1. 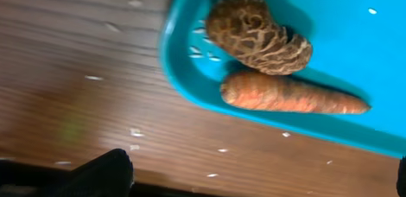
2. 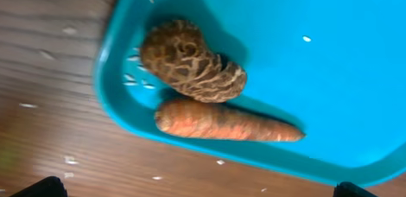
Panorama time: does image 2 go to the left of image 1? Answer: no
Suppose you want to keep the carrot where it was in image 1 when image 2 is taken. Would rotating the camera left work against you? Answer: no
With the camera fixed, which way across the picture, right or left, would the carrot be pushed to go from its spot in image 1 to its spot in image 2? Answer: left
